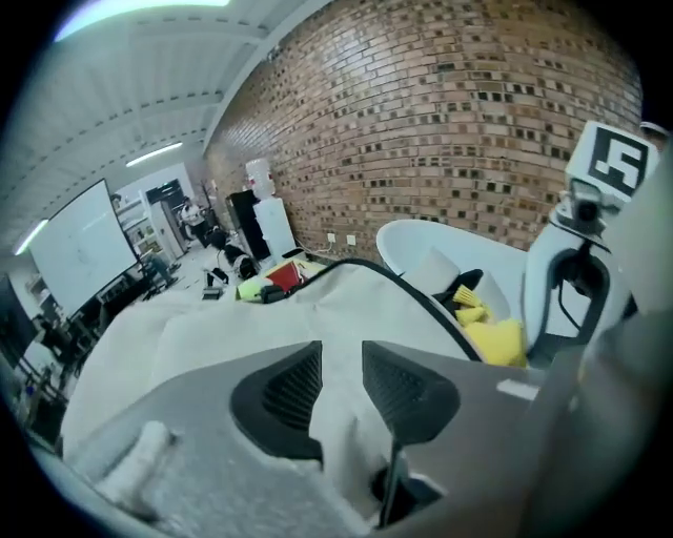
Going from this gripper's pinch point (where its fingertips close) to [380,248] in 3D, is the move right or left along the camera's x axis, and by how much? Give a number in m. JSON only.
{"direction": "right", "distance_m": 0.161}

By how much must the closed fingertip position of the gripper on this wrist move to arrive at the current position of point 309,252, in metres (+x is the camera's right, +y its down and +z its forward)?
(-0.363, -0.198, 1.834)

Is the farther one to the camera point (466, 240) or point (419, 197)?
point (419, 197)

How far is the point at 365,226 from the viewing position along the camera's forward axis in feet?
4.275

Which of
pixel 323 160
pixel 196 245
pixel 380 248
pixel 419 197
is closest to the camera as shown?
pixel 380 248

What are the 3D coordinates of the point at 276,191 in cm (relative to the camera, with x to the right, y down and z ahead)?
(-77.3, -90.4, 179.9)

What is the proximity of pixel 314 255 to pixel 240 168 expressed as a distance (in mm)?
1901

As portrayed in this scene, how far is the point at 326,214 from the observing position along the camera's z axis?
1.504m

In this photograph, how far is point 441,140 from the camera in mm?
655

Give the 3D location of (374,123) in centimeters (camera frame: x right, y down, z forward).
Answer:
(23.5, -90.7, 80.8)

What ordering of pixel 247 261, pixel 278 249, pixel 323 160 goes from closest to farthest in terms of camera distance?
pixel 323 160, pixel 247 261, pixel 278 249

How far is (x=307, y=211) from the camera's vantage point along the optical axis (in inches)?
64.91

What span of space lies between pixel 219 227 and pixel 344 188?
169.46 inches

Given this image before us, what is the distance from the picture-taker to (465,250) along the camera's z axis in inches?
29.17

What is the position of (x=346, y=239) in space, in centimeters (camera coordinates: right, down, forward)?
(7.9, -24.5, 151.5)

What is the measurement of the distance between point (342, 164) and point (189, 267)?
11.726 ft

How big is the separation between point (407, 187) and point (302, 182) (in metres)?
1.023

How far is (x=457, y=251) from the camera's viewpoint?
2.495 ft

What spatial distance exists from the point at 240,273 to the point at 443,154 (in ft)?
6.225

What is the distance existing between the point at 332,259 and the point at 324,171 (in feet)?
3.005

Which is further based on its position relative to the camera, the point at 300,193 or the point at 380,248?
the point at 300,193

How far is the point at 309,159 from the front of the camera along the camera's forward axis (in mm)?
1259

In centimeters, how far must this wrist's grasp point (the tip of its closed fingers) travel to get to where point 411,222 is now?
93.8

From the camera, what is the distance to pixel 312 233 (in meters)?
1.791

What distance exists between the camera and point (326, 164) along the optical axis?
1196 millimetres

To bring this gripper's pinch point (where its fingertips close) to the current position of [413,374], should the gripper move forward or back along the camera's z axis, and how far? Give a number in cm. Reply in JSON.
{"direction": "back", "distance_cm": 4.5}
